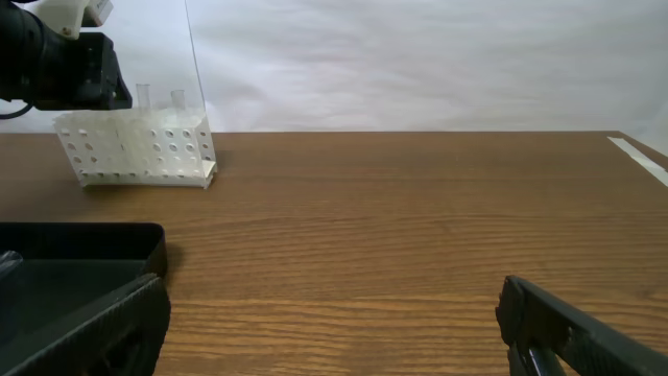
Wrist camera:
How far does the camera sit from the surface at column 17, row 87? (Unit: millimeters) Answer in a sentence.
The surface at column 17, row 87 lies at roughly 299 millimeters from the camera.

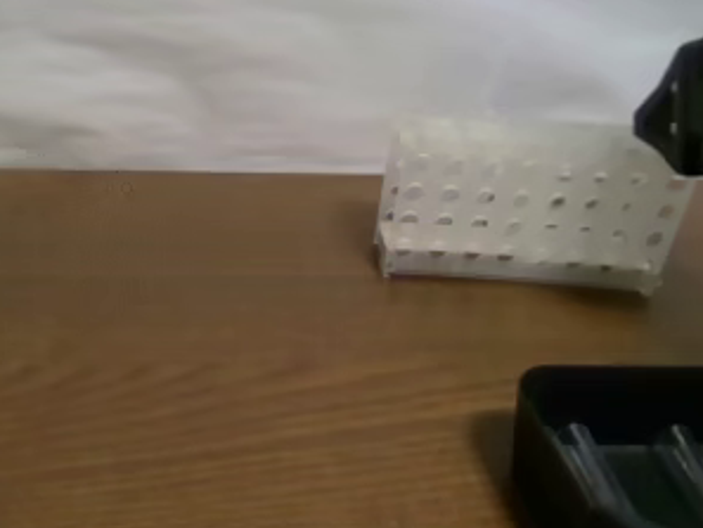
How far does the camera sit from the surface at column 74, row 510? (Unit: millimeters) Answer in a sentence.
The surface at column 74, row 510 lies at roughly 306 millimeters from the camera.

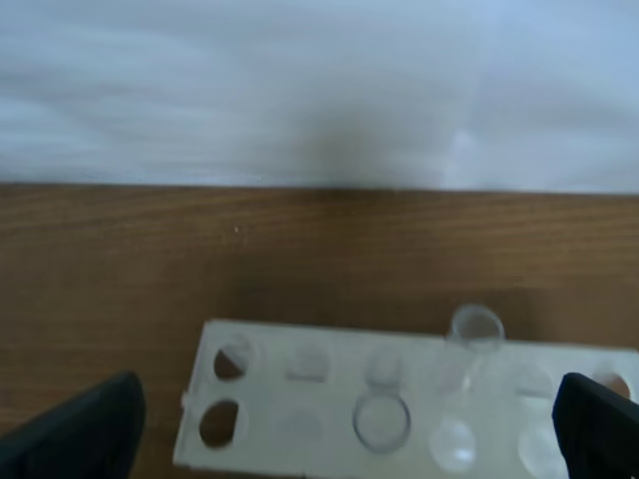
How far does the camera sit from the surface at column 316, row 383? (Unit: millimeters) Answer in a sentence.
The surface at column 316, row 383 lies at roughly 171 millimeters from the camera.

